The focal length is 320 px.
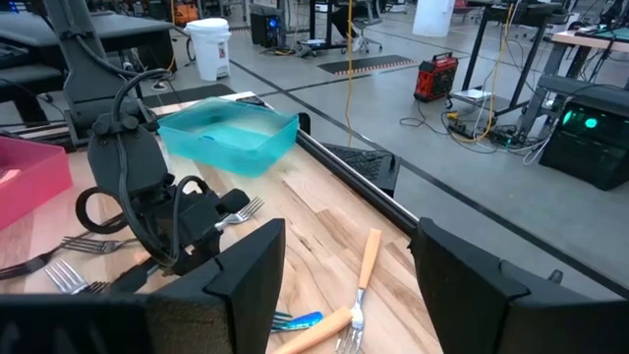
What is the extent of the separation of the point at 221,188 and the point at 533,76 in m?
4.139

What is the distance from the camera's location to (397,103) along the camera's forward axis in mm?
3576

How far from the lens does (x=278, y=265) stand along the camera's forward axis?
96 millimetres

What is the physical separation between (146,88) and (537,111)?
3.895 metres

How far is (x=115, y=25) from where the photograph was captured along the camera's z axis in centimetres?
116.3

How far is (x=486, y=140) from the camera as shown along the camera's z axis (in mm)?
2880

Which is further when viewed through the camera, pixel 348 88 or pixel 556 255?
pixel 348 88

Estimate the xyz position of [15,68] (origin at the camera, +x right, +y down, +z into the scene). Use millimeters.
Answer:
(-850, -315, 888)

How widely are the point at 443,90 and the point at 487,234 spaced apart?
2334 millimetres

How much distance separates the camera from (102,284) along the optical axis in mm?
406

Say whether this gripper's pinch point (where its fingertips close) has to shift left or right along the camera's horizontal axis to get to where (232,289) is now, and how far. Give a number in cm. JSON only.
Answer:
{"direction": "left", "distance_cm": 2.7}

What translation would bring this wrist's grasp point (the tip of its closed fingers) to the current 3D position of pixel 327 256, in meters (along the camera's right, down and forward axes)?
(0.004, 0.092, 0.353)

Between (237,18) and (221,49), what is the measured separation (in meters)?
2.837

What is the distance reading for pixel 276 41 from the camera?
528.8cm

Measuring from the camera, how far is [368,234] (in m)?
0.503

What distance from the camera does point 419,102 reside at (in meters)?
3.623

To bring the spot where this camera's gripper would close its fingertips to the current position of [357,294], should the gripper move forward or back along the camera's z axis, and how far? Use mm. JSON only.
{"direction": "forward", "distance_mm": 294}

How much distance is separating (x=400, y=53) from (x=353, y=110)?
2398 mm

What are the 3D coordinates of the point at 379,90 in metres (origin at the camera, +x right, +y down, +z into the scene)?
(0.765, -1.094, 3.899)

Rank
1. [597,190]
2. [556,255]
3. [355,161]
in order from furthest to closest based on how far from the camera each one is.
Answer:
[597,190], [556,255], [355,161]

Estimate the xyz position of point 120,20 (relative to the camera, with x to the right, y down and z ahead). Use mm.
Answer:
(-774, -629, 1237)

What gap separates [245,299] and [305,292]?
0.359 m

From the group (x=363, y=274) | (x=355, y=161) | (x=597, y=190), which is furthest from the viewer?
(x=597, y=190)

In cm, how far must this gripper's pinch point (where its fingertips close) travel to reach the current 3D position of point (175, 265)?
30.6

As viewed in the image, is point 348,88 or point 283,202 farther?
point 348,88

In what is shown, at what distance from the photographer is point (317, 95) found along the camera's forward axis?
367.2cm
